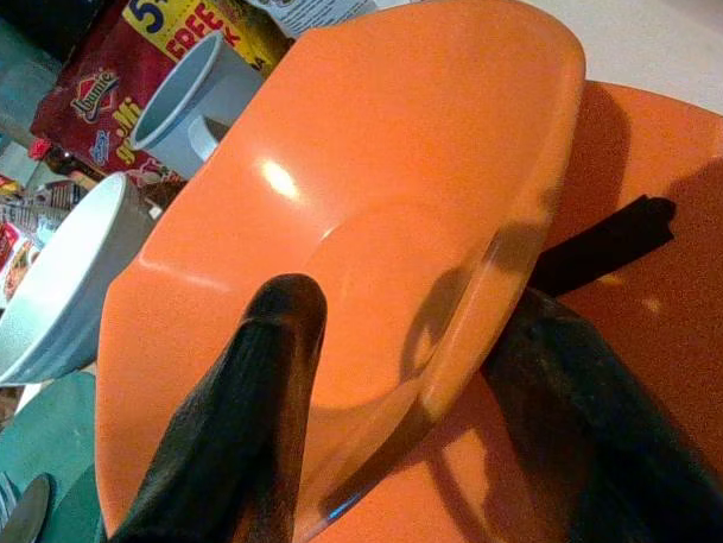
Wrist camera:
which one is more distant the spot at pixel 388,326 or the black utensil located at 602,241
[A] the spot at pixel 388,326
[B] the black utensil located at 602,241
A
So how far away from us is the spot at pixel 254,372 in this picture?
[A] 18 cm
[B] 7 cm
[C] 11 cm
B
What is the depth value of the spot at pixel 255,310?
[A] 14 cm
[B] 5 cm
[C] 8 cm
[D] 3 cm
C
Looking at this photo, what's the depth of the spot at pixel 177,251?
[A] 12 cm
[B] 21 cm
B
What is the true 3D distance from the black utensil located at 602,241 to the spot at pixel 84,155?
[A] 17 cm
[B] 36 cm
B
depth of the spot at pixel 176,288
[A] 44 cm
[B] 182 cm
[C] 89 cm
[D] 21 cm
D
